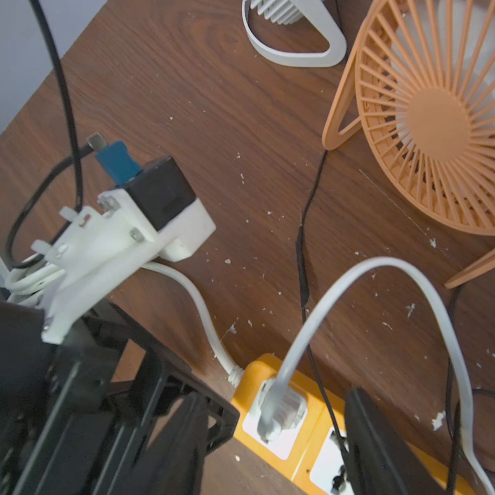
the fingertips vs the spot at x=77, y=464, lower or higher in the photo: higher
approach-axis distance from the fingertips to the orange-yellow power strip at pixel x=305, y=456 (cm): 4
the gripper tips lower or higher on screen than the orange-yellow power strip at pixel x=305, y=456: higher
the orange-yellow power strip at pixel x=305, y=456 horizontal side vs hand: right
